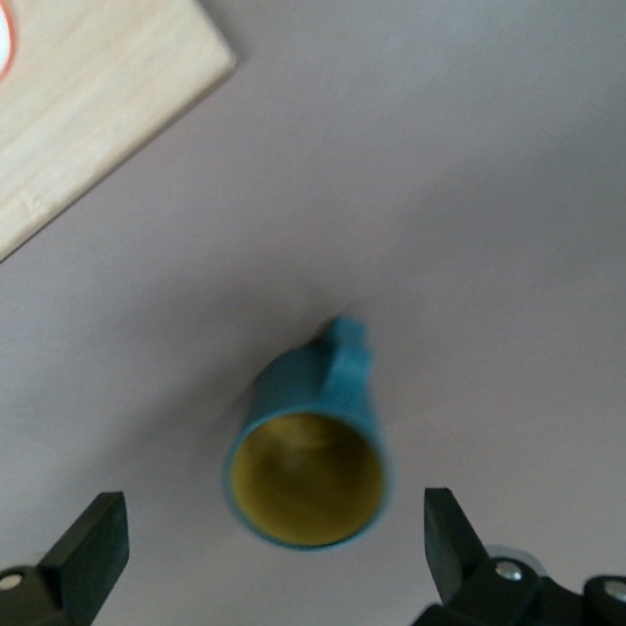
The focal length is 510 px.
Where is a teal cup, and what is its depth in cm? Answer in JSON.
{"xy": [308, 462], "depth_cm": 32.7}
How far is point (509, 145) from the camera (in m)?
0.289
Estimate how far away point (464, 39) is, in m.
0.274
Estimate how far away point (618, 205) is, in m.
0.295
